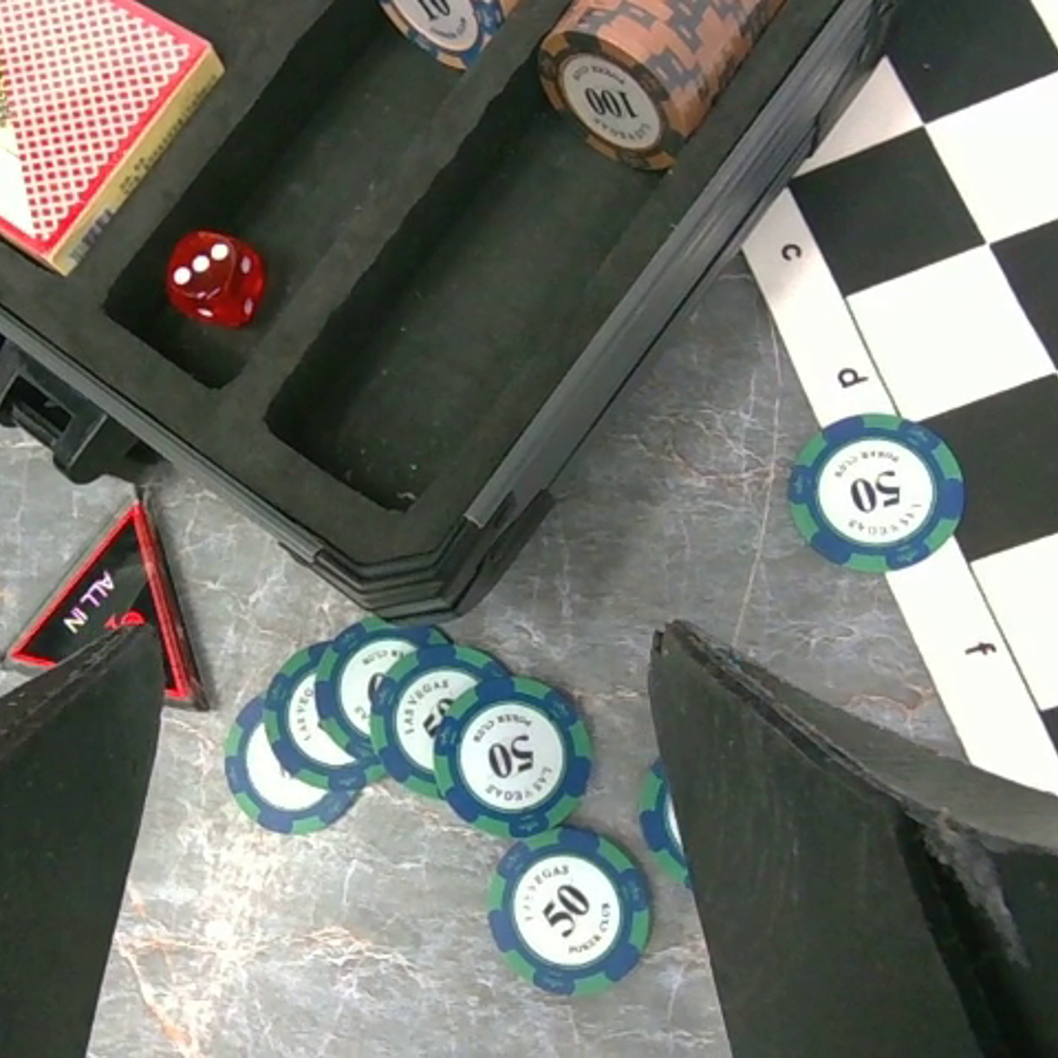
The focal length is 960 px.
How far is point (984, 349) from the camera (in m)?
0.236
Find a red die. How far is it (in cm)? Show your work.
Location: (214, 270)
Opposite edges: (168, 265), (261, 291)
Apparent size = √((261 - 168)² + (291 - 265)²) = 97 px
Real size ≈ 2.3 cm
Depth = focal length · real size / apparent size = 960 · 2.3 / 97 = 22.8 cm
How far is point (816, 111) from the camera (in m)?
0.225
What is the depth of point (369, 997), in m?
0.246
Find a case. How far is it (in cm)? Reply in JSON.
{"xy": [486, 258], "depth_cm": 23.2}
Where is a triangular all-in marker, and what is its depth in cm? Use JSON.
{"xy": [117, 589], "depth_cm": 27.6}
